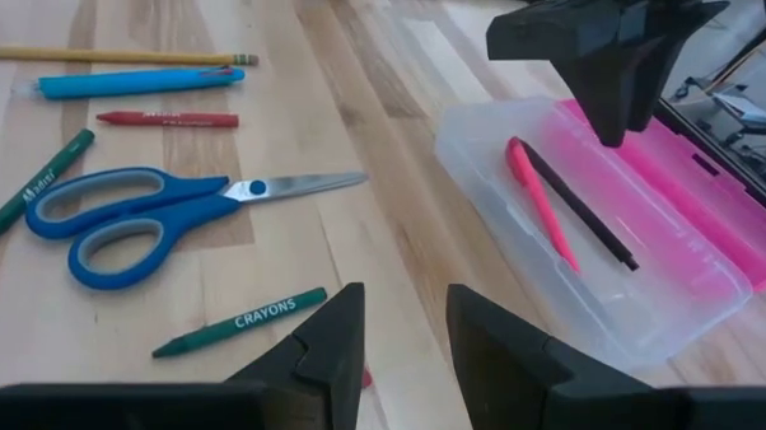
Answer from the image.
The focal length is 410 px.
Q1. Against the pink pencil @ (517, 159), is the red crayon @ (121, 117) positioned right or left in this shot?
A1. left

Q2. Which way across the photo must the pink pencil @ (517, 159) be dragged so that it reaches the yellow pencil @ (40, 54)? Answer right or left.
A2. left

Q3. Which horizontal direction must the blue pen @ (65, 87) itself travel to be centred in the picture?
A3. right

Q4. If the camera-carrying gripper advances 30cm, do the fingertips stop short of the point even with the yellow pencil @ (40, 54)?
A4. no

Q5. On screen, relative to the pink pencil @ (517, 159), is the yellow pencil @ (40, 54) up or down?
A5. up

